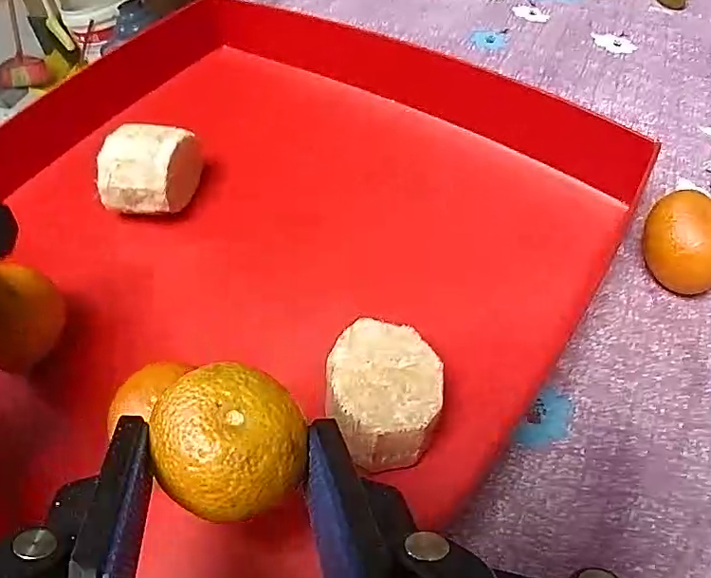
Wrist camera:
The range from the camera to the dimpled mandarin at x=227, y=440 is 0.10m.
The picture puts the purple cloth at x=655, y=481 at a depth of 0.15m.
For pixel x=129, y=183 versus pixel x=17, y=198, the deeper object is pixel x=17, y=198.
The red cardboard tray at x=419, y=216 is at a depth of 0.21m.
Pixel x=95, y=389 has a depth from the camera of 0.17m.
